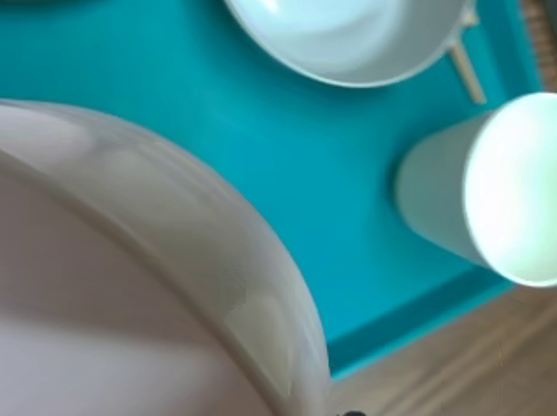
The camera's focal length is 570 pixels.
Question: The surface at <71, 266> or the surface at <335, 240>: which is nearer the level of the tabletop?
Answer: surface at <335, 240>

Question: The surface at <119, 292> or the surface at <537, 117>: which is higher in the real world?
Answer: surface at <119, 292>

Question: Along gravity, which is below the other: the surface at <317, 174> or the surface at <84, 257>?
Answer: surface at <317, 174>

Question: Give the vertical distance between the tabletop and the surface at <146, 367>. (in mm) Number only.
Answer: 156

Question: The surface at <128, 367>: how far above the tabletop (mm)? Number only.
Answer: 155

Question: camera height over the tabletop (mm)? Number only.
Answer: 280

